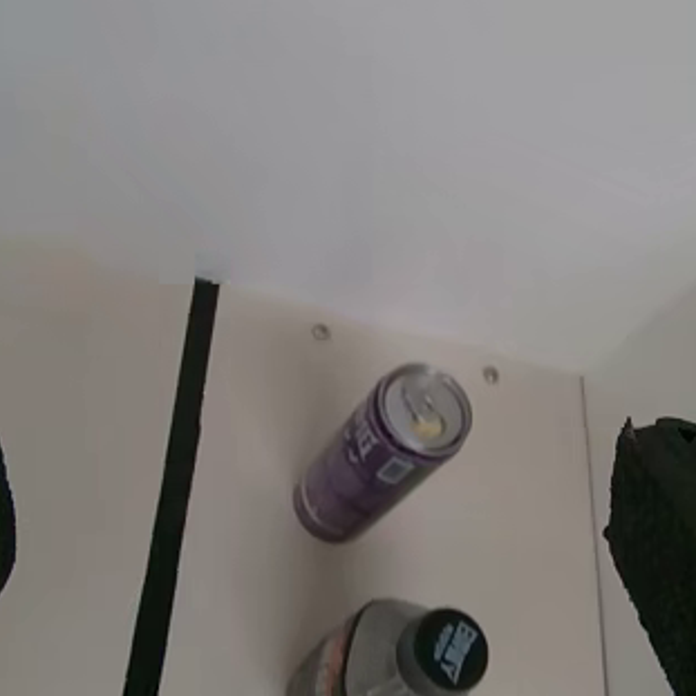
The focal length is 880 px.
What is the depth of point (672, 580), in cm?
9.5
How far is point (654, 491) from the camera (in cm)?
10.0
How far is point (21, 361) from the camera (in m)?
0.56
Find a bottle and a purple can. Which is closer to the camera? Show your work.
Bottle: at (381, 688), depth: about 41.2 cm
Purple can: at (406, 430), depth: about 46.3 cm
Comparison: 41.2 < 46.3
Answer: bottle
